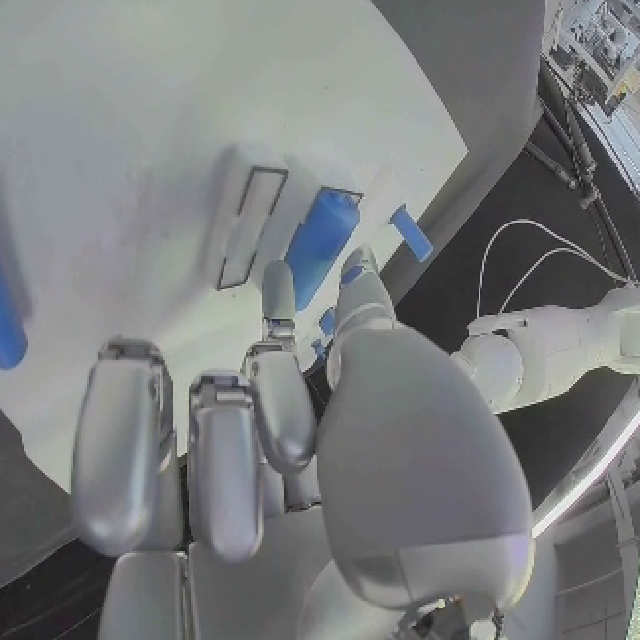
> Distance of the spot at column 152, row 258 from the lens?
97 mm
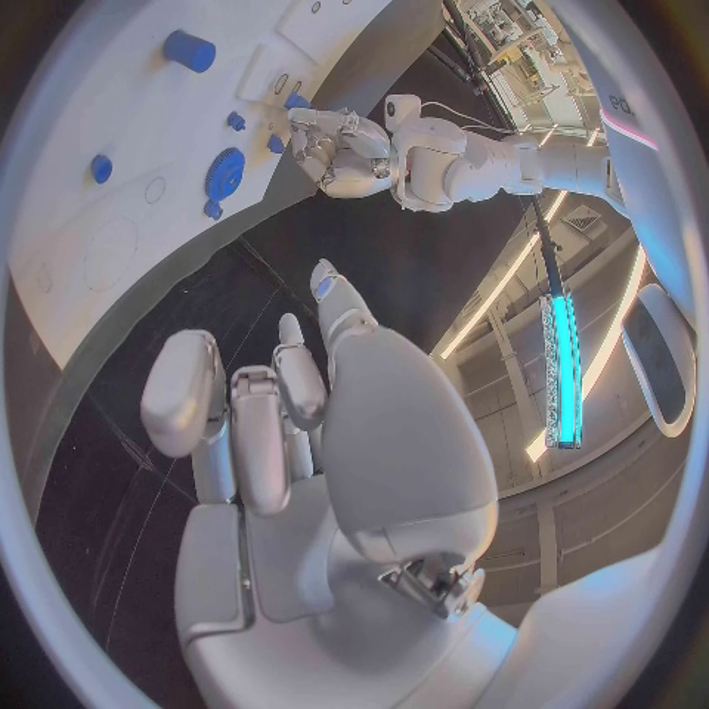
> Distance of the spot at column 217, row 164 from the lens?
163 mm
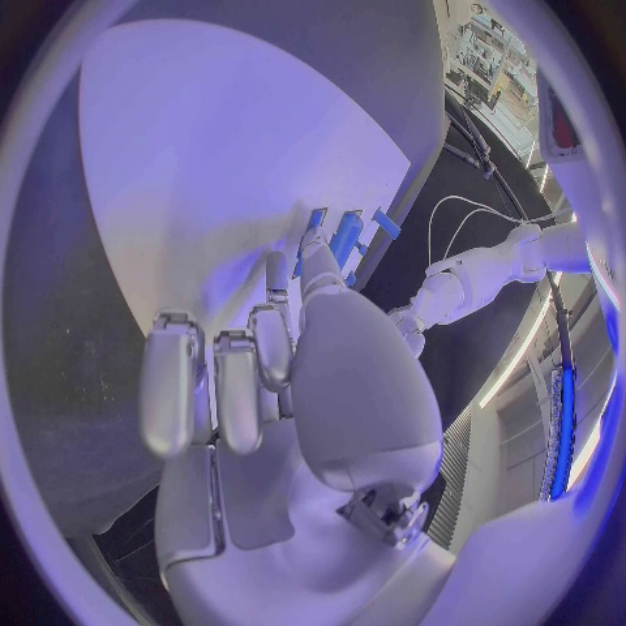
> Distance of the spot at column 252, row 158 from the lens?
69 mm
